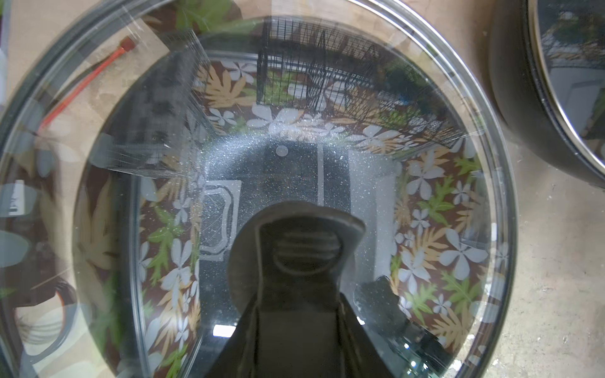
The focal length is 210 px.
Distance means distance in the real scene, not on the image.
Checking: how far is pixel [496, 73] from pixel [477, 99]?
approx. 141 mm
please estimate depth for pixel [340, 343]
approx. 73 mm
Give the depth of pixel [506, 105] relative to the camera.
approx. 214 mm
For the log: distance between pixel [510, 39] and pixel [423, 40]?
approx. 140 mm
